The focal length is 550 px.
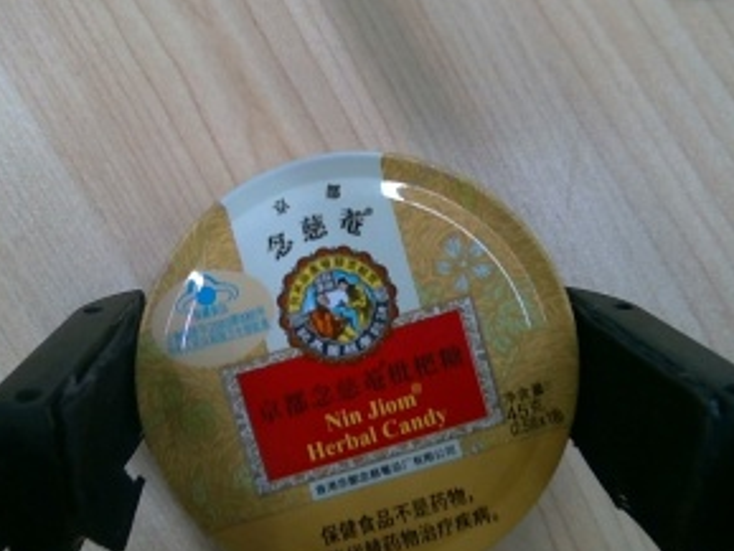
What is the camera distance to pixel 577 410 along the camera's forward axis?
9.0cm

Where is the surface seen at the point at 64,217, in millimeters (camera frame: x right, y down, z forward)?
(-58, -11, 100)

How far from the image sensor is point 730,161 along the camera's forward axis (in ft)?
0.39

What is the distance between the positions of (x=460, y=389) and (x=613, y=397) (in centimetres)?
2.2

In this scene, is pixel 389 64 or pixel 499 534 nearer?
pixel 499 534

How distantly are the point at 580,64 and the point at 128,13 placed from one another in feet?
0.29

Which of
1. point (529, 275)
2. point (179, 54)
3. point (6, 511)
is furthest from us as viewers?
point (179, 54)

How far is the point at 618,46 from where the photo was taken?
11.4cm

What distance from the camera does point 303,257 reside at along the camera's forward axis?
7.6 centimetres

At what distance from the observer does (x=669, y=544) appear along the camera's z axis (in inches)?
2.84

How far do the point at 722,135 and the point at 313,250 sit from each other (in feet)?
0.30

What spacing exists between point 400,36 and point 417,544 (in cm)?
8.9

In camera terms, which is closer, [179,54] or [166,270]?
[166,270]

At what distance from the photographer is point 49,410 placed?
59 mm

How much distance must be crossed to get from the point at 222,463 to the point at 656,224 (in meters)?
0.10

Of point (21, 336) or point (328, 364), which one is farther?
point (21, 336)

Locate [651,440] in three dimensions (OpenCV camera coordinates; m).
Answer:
(0.036, 0.021, 0.075)

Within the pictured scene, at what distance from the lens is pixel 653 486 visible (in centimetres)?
7.5

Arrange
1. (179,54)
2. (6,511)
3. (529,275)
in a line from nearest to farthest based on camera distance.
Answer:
(6,511) < (529,275) < (179,54)

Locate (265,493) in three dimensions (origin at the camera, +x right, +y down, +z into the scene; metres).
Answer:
(-0.014, 0.031, 0.076)

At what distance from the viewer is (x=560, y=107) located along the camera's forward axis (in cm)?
11.3

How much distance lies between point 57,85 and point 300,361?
7.3 centimetres

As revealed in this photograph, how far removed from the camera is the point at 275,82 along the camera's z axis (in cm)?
10.5
